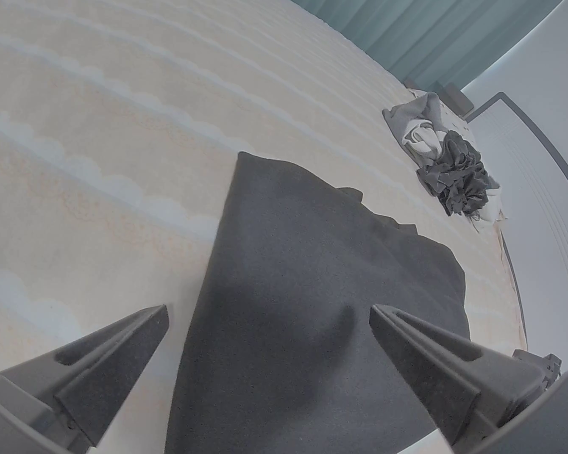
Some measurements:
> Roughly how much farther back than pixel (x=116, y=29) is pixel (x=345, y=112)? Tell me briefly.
Approximately 17.5 centimeters.
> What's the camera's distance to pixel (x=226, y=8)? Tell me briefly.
It's about 28.9 centimeters away.
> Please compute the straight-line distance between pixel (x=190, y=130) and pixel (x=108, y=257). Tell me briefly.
It comes to 10.6 centimeters.
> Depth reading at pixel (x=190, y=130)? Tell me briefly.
It's about 14.5 centimeters away.
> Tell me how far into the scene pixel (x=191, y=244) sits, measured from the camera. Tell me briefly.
Depth: 11.7 centimeters.
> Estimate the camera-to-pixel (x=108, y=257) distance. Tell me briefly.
I'd estimate 9.0 centimeters.
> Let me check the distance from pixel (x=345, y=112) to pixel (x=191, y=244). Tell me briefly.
That's roughly 31.0 centimeters.
